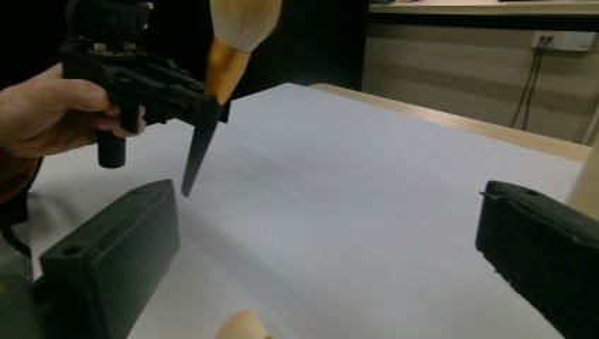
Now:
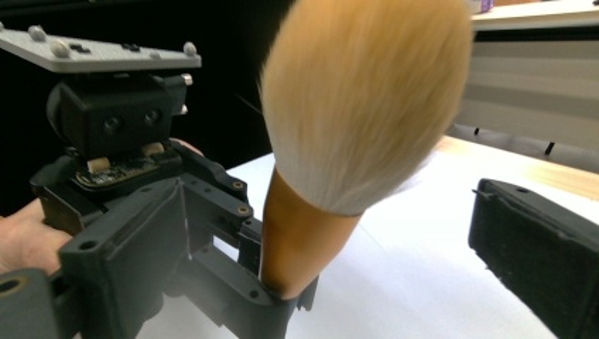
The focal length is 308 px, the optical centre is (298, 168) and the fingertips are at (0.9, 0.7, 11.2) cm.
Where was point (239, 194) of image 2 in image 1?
[186, 74]
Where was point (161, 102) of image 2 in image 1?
[140, 13]
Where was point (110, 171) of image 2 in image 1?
[107, 51]
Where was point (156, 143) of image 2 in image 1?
[130, 42]
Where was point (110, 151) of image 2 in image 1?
[107, 40]
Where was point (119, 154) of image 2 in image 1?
[111, 43]
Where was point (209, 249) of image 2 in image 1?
[174, 88]
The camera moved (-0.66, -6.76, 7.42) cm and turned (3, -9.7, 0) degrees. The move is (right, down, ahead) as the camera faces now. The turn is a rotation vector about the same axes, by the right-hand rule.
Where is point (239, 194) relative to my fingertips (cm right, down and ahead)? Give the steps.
Match in image 1: (186, 74)
Lens distortion: small
Corrected for the turn = (186, 74) rotated by (-3, 9.7, 0) degrees = (243, 95)
Shift in y = 95 − 194 = -99 px
Pixels from centre = 95 − 168 = -73 px
Depth = (focal length × move down − pixels from centre × move ahead) ÷ shift = (308 × (-6.76) − (-73) × 7.42) ÷ (-99) = (-2082.08 − (-541.66)) ÷ (-99) = -1540.42 ÷ (-99) = 15.6 cm
Right of the camera = (x − centre x) × depth ÷ focal length = (239 − 298) × 15.6 ÷ 308 = -3.0 cm
Down from the camera = (y − centre y) × depth ÷ focal length = (194 − 168) × 15.6 ÷ 308 = 1.3 cm
From the fingertips = (right, down, depth) − fingertips = (-3.0, 1.3, 15.6) − (0.9, 0.7, 11.2) = (-3.9, 0.6, 4.4) cm
Would closing now pinch that exact spot? no
